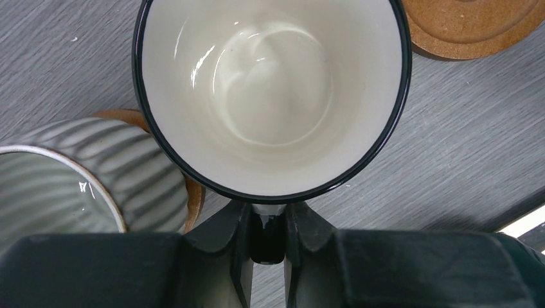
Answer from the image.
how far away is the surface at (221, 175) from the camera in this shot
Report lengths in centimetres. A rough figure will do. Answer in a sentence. Measured from the camera, the surface at (221, 175) is 9 centimetres away.
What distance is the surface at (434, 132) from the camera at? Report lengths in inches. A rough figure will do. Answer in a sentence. The z-distance from the camera to the surface at (434, 132) is 7 inches.
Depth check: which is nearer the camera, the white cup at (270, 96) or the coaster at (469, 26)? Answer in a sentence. Between the coaster at (469, 26) and the white cup at (270, 96), the nearer to the camera turns out to be the white cup.
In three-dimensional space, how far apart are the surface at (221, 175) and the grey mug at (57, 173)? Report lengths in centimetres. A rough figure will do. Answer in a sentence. From the surface at (221, 175) to the grey mug at (57, 173) it is 14 centimetres.
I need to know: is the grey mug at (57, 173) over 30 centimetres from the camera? nope
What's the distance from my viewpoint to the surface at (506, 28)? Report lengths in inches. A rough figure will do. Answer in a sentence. Seen from the camera, the surface at (506, 28) lies at a depth of 7 inches.
